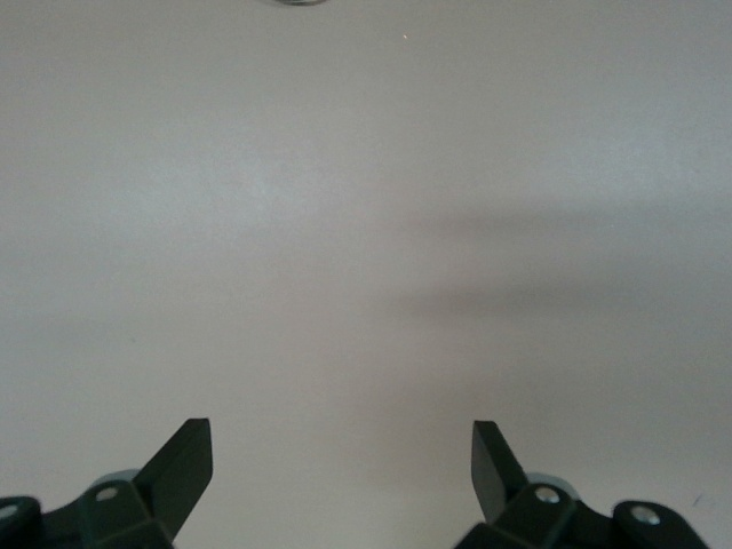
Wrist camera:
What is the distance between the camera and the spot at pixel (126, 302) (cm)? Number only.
55.7
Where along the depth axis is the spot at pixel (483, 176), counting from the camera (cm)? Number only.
51.2
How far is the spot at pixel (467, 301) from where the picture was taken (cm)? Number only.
53.9
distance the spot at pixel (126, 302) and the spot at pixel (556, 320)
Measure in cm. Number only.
53.5
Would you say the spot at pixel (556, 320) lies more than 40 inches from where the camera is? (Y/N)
N
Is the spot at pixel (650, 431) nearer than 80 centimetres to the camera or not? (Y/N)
Y
